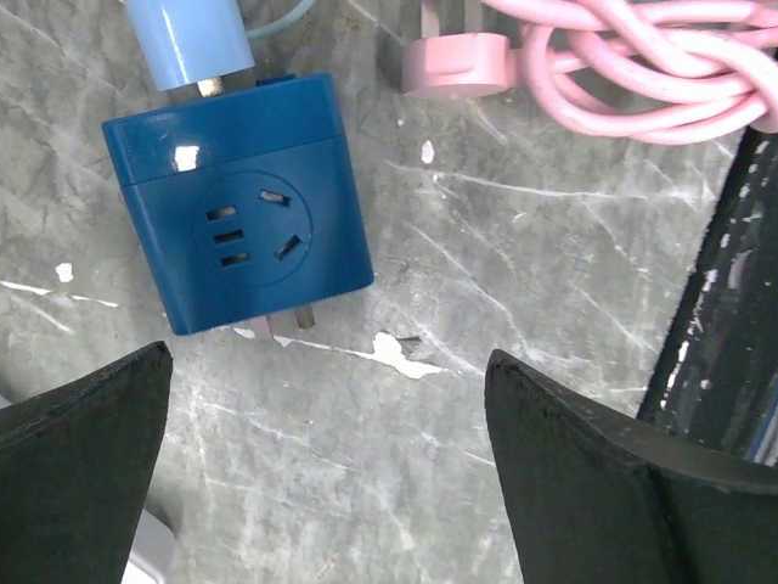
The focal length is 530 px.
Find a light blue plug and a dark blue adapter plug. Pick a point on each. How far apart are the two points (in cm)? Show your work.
Light blue plug: pixel (191, 35), depth ≈ 13.4 cm
Dark blue adapter plug: pixel (231, 161), depth ≈ 13.5 cm
Offset in the image plane ≈ 3.4 cm
Depth offset = 13.5 − 13.4 = 0.1 cm
Distance = √(offset in the image plane² + depth offset²) = √(3.4² + 0.1²) = 3.4 cm
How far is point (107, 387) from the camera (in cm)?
10.8
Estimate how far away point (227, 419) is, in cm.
21.4
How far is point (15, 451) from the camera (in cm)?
7.8
